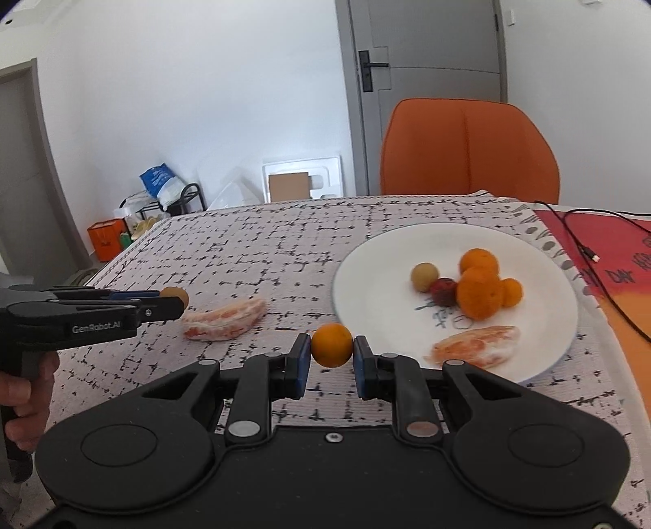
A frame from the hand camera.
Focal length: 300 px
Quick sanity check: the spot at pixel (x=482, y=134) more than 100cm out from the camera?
nope

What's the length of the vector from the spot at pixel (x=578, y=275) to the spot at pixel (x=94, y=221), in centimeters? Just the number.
303.7

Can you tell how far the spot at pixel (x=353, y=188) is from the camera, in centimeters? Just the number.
170.6

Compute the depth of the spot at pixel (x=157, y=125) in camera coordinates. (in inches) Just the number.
63.3

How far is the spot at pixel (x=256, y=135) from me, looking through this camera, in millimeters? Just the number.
1606

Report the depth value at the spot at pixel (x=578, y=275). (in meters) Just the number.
0.238

